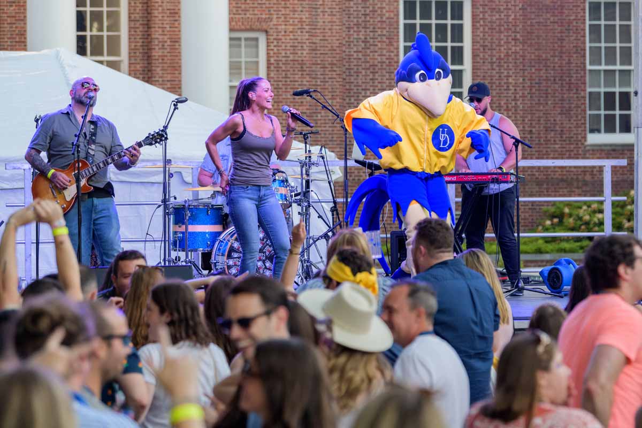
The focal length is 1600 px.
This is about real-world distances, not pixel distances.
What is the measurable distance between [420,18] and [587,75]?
11.5ft

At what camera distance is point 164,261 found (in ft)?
53.2

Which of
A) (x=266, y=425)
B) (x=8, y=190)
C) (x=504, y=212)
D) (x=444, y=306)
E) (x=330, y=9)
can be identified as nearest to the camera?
(x=266, y=425)

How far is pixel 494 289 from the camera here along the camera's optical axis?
8510 mm

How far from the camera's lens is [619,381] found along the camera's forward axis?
5.65 meters

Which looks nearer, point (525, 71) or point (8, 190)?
point (8, 190)

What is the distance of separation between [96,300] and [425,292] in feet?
4.59

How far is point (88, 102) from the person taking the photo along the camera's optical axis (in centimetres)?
1288

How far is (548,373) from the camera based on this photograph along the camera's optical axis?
15.4 ft

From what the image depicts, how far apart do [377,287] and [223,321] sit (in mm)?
2043

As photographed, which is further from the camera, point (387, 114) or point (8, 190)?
point (8, 190)

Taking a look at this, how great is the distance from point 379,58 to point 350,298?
25.9 m

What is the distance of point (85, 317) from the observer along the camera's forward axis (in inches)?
155

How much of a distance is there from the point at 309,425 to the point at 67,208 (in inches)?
362

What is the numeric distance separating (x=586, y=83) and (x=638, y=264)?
2639 centimetres

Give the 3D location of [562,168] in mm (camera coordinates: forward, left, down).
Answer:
(31222, -4691, -890)

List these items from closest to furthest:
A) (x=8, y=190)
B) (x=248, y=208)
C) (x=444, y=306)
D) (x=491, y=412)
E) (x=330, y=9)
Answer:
1. (x=491, y=412)
2. (x=444, y=306)
3. (x=248, y=208)
4. (x=8, y=190)
5. (x=330, y=9)

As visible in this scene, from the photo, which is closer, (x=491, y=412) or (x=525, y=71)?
(x=491, y=412)

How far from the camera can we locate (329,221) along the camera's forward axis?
864 inches

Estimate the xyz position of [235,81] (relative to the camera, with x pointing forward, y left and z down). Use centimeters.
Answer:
(3155, 169, -261)

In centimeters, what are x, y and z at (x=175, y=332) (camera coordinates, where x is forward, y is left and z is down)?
(604, 55, 45)

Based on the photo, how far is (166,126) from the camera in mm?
14230

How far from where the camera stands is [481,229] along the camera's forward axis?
52.1 ft
